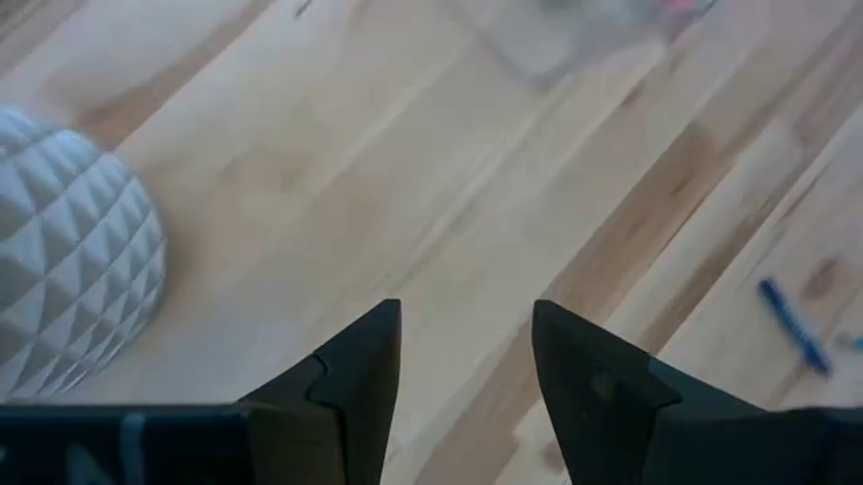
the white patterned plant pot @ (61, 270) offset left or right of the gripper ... Left 12.4 cm
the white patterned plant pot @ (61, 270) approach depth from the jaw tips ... 2.4 cm
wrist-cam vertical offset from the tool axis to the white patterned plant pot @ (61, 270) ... Up 0.4 cm
